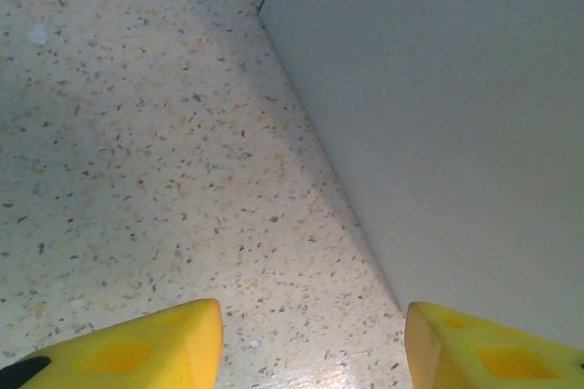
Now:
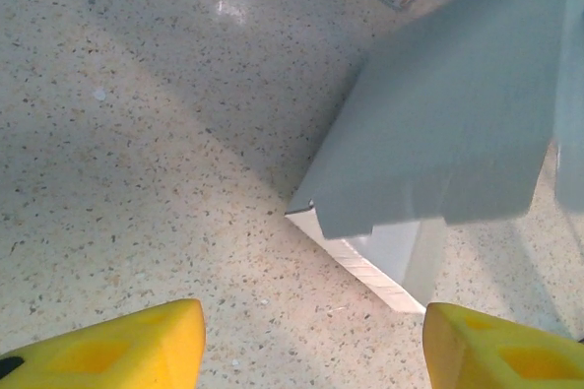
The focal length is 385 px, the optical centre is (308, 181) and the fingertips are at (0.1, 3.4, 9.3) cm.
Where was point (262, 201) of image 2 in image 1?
[265, 202]
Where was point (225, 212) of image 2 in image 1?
[210, 216]
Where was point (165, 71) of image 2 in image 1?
[142, 8]
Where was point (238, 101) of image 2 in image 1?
[245, 59]
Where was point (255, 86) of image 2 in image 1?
[270, 37]
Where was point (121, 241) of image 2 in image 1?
[52, 253]
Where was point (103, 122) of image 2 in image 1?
[41, 77]
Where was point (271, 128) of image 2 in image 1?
[287, 99]
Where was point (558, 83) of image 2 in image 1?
out of view
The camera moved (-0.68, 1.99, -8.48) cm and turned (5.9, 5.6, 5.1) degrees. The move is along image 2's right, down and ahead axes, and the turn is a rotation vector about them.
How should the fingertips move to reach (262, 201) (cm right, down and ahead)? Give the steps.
Same point in image 1: (265, 202)
Lens distortion: small
Corrected for the turn = (265, 202) rotated by (-5.9, -5.6, -5.1) degrees = (230, 248)
Parallax in y = 248 - 201 = 47 px
Pixels from centre = 248 - 181 = 67 px
Depth = (focal length * move down - pixels from centre * move ahead) / parallax = (385 * 1.99 - 67 * (-8.48)) / 47 = (766.15 - (-568.16)) / 47 = 1334.31 / 47 = 28.4 cm
Right of the camera = (x - centre x) * depth / focal length = (262 - 308) * 28.4 / 385 = -3.4 cm
Down from the camera = (y - centre y) * depth / focal length = (201 - 181) * 28.4 / 385 = 1.5 cm
From the fingertips = (right, down, depth) - fingertips = (-3.4, 1.5, 28.4) - (0.1, 3.4, 9.3) = (-3.5, -1.9, 19.1) cm
Between the fingers? no
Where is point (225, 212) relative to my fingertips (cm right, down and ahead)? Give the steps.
Same point in image 1: (210, 216)
Lens distortion: small
Corrected for the turn = (210, 216) rotated by (-5.9, -5.6, -5.1) degrees = (172, 269)
Parallax in y = 269 - 212 = 57 px
Pixels from centre = 269 - 181 = 88 px
Depth = (focal length * move down - pixels from centre * move ahead) / parallax = (385 * 1.99 - 88 * (-8.48)) / 57 = (766.15 - (-746.24)) / 57 = 1512.39 / 57 = 26.5 cm
Right of the camera = (x - centre x) * depth / focal length = (225 - 308) * 26.5 / 385 = -5.7 cm
Down from the camera = (y - centre y) * depth / focal length = (212 - 181) * 26.5 / 385 = 2.1 cm
From the fingertips = (right, down, depth) - fingertips = (-5.7, 2.1, 26.5) - (0.1, 3.4, 9.3) = (-5.8, -1.3, 17.2) cm
Between the fingers? no
